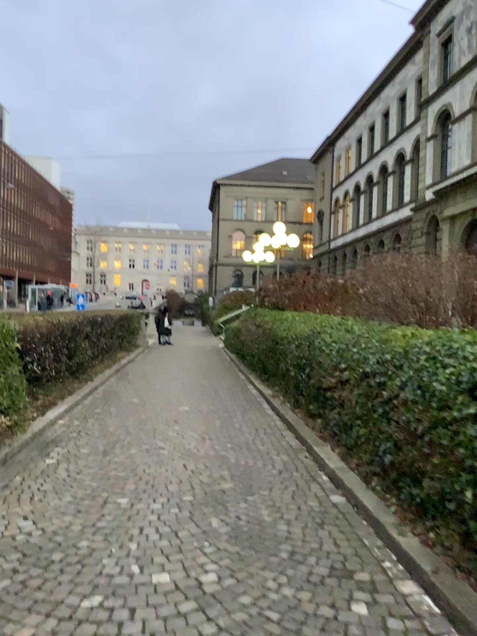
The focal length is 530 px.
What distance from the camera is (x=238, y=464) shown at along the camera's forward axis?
480 centimetres

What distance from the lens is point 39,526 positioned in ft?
11.3

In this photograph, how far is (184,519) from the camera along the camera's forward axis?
356cm

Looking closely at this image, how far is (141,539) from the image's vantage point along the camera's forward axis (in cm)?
325

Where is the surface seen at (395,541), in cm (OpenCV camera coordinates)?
(95, 139, 317)

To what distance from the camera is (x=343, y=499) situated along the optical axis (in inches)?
158

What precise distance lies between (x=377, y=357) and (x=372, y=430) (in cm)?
65

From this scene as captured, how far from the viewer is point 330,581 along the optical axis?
2803mm

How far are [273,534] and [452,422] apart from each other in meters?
1.33

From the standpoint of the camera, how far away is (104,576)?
2.81 metres

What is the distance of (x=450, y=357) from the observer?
376 cm

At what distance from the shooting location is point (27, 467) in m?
4.73

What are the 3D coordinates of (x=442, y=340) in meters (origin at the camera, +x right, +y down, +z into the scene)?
(1.64, 0.23, 4.21)

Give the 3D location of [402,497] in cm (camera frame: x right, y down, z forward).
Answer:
(112, 126, 357)

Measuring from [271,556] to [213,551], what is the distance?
0.34m
